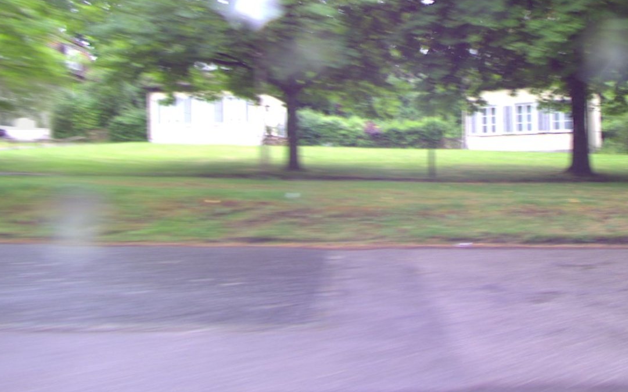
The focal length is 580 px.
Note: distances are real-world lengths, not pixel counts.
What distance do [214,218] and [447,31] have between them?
29.4 feet

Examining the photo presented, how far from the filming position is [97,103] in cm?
4053

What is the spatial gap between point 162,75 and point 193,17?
5258 mm

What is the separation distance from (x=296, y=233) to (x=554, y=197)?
5.07 meters

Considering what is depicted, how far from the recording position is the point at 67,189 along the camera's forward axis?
11.7 meters

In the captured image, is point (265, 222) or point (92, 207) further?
point (92, 207)

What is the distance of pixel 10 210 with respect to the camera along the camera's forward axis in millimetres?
11214

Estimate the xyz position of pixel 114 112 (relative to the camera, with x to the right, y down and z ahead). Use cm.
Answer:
(-1393, -574, 4220)

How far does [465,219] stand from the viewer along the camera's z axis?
1029 cm

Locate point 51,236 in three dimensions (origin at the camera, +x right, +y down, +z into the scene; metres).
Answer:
(-4.40, 0.63, 10.41)

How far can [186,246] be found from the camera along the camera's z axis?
9643mm

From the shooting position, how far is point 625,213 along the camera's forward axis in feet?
33.8

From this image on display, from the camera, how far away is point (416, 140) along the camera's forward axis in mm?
35171

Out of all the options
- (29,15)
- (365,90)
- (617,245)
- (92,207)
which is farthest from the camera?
(365,90)

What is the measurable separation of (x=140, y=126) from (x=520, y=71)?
27.4 meters

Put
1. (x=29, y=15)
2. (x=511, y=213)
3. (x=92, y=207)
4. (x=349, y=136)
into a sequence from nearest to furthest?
(x=511, y=213), (x=92, y=207), (x=29, y=15), (x=349, y=136)

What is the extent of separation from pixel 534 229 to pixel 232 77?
14.5 metres

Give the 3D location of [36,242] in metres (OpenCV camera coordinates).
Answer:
(-4.37, 0.69, 9.81)

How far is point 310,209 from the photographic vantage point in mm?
10648

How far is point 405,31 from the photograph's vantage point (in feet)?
53.7

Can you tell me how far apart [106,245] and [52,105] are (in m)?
33.9

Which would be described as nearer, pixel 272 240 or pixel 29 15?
pixel 272 240
